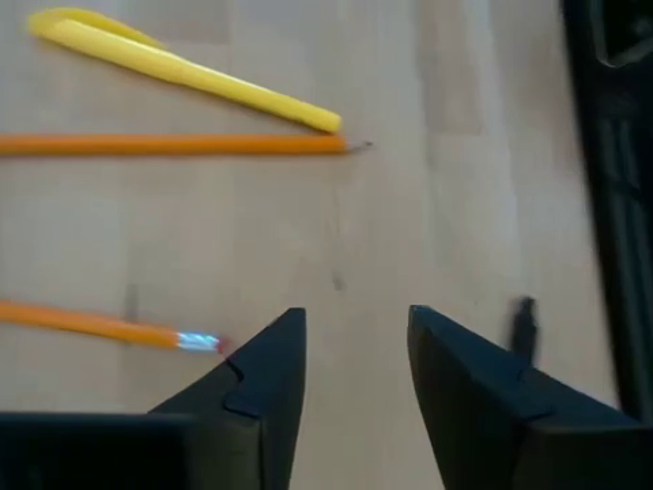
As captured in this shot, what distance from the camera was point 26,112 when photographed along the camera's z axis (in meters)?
0.18

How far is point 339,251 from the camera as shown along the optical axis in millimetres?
213

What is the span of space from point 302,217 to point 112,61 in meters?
0.11

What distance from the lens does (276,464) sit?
0.07 meters

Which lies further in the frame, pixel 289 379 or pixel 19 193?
pixel 19 193

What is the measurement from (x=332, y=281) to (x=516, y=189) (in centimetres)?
12.0

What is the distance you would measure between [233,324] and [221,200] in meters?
0.06

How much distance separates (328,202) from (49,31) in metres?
0.14

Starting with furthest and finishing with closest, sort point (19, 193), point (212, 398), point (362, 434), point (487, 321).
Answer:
point (487, 321) > point (362, 434) > point (19, 193) > point (212, 398)

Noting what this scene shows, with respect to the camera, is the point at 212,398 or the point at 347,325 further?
the point at 347,325

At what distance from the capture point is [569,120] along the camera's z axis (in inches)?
10.52

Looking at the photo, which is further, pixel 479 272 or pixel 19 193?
pixel 479 272

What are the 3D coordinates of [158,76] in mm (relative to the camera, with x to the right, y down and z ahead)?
(-76, -76, 196)

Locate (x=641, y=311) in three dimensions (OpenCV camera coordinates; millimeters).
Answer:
(175, 37, 253)

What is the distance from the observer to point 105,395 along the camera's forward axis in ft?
0.57

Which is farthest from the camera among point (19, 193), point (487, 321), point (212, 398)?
point (487, 321)

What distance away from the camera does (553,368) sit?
0.24 m

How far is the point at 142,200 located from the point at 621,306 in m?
0.26

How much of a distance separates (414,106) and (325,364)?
5.60 inches

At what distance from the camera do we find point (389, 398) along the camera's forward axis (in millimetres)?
208

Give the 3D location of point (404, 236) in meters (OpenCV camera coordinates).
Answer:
(0.039, -0.004, 0.225)

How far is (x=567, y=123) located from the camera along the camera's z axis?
0.27 meters

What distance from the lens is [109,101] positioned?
19.3 cm
